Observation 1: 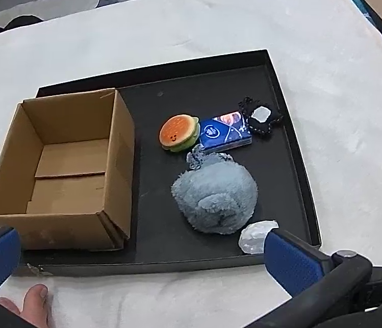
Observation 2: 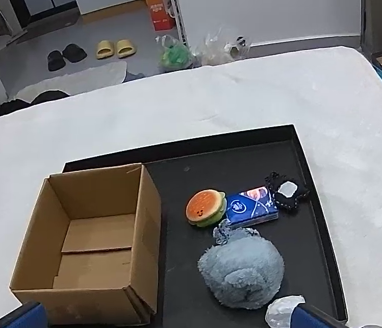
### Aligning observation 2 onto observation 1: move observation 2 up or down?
up

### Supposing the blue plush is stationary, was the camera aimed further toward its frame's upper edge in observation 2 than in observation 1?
yes

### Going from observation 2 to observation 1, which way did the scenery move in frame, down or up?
up

